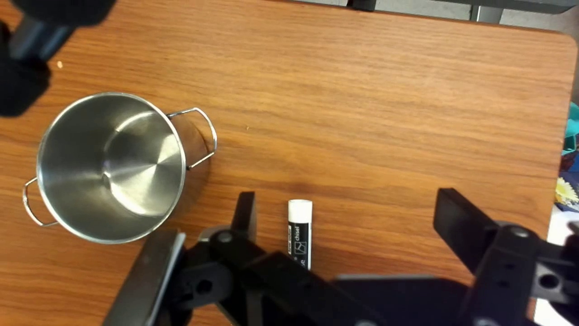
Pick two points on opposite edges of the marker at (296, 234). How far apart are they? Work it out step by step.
Physical size ≈ 1.8 cm
Endpoints: (288, 234), (311, 234)
Size in pixels = 311 - 288 = 23 px
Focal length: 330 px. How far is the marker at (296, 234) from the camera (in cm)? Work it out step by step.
Depth = focal length · physical size / size in pixels = 330 · 1.8 / 23 = 25.8 cm
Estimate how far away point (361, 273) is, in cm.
27.4
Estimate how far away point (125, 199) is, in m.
0.279
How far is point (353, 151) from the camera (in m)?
0.269
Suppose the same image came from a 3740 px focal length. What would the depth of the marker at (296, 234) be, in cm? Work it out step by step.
Depth = focal length · physical size / size in pixels = 3740 · 1.8 / 23 = 292.7 cm
